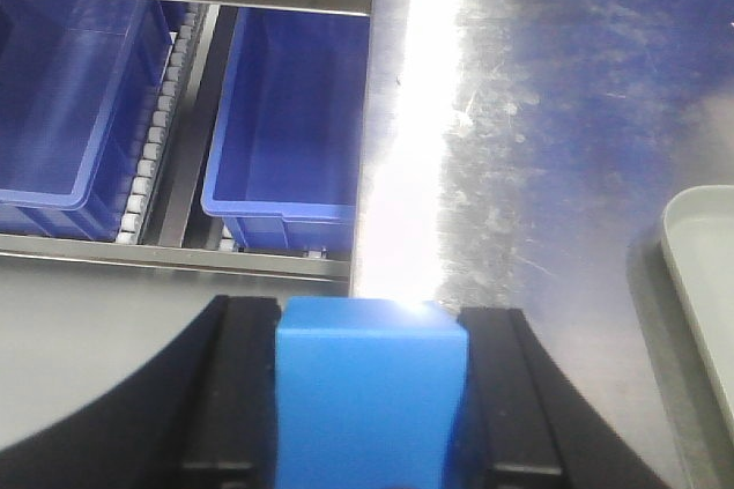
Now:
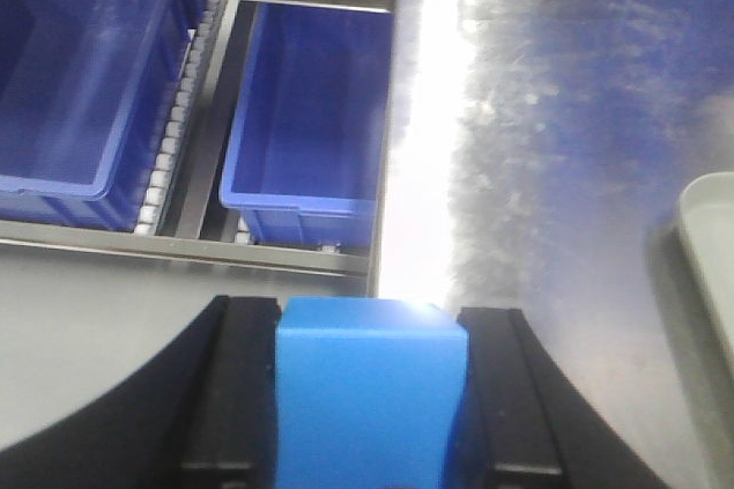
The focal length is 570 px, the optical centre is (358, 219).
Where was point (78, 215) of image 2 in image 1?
[57, 225]
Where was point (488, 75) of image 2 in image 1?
[466, 84]
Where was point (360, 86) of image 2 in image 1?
[344, 88]
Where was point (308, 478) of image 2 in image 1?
moved
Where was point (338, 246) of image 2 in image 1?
[323, 252]
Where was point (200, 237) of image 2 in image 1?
[183, 245]
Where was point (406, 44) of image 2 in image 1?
[381, 53]
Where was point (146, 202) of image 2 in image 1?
[128, 210]
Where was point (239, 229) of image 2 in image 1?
[223, 237]
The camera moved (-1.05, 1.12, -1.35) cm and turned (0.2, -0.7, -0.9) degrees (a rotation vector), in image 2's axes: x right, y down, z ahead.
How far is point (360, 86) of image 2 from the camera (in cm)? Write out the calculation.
In image 1: (344, 88)
Lens distortion: small
With the camera's turn undone = (344, 88) rotated by (-0.2, 0.7, 0.9) degrees = (353, 90)
Parallax in x = 353 - 360 = -7 px, too small to triangulate
Estimated depth ≈ 104.5 cm
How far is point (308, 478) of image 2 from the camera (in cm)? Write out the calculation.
In image 1: it moved, so can't triangulate
Estimated depth ≈ 10.1 cm
